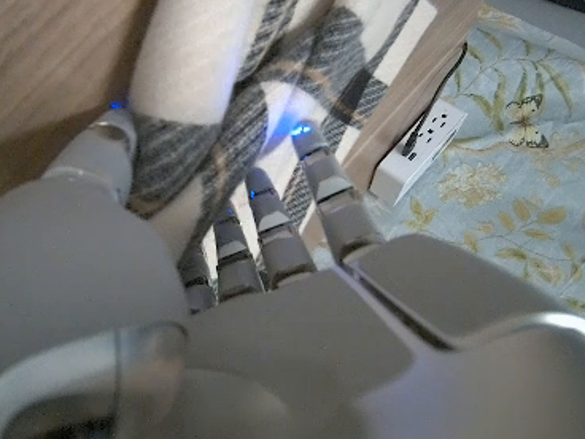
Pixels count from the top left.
**Would you say the spot at [0, 135] is behind the spot at [552, 244], depth-wise, from the camera's view?**
nope

**The spot at [484, 205] and the spot at [3, 2]: which of them is farther from the lens?**
spot at [484, 205]

**Judging from the image, how far is the spot at [3, 2] from the spot at [546, 151]? I need it in centimeters. No need to be exact. Number only.**
71

**distance the spot at [539, 112] and the spot at [552, 244]
I need it in centimeters. No need to be exact. Number only.**
20

**Checking: how far is the spot at [546, 151] from my camera right now? I need it in centimeters. No need to be exact. Number only.**
63

**For this image, determine the depth of the spot at [395, 96]. I need it in centimeters. No need to be exact. Number only.**
42

